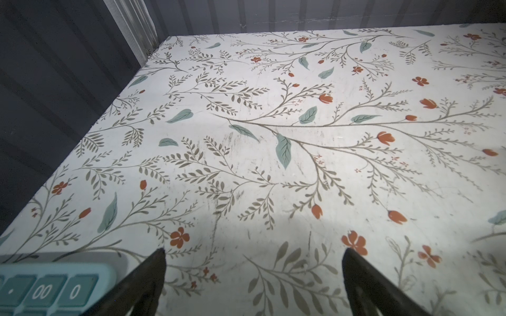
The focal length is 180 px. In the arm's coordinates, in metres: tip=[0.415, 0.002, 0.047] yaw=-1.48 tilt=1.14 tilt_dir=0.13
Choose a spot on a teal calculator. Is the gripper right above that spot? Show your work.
Teal calculator: pixel (55, 289)
Where the gripper would land: (256, 271)
Offset right in the picture ~ -0.124 m
Offset up in the picture ~ -0.008 m
Picture right, in the arm's axes = (cos(yaw), sin(yaw)) = (cos(-1.48), sin(-1.48)) = (0.091, -0.996)
Picture up, in the arm's axes = (-sin(yaw), cos(yaw)) = (0.996, 0.091)
Move = offset right * picture right + offset up * picture up = -0.124 * (0.091, -0.996) + (-0.008) * (0.996, 0.091) = (-0.019, 0.123) m
New position = tip + move = (0.415, 0.002) + (-0.019, 0.123) = (0.396, 0.125) m
Length of the move = sqrt((-0.019)**2 + 0.123**2) = 0.124 m
Lined up (within 0.02 m)? 0.124 >= 0.02, so no
